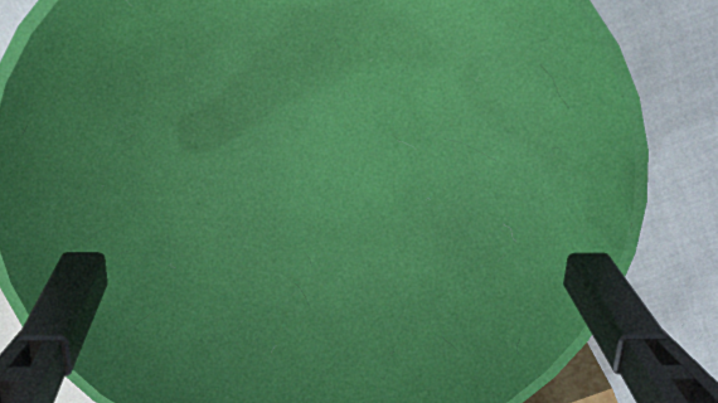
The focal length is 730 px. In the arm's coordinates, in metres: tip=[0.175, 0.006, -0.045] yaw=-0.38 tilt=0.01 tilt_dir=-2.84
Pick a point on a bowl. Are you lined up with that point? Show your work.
Bowl: at (314, 150)
Spot straight below the gripper: (330, 178)
Gap right in the picture ~ -0.004 m
Gap up in the picture ~ 0.008 m
Picture right, in the arm's axes = (cos(yaw), sin(yaw)) = (cos(-0.38), sin(-0.38)) = (0.929, -0.371)
Picture up, in the arm's axes = (-sin(yaw), cos(yaw)) = (0.371, 0.929)
Move = gap right * picture right + gap up * picture up = -0.004 * (0.929, -0.371) + 0.008 * (0.371, 0.929) = (-0.001, 0.009) m
Goal = tip + move = (0.175, 0.006) + (-0.001, 0.009) = (0.174, 0.015) m
Length of the move = sqrt((-0.001)**2 + 0.009**2) = 0.009 m
Lined up (within 0.02 m)? 0.009 < 0.02, so yes
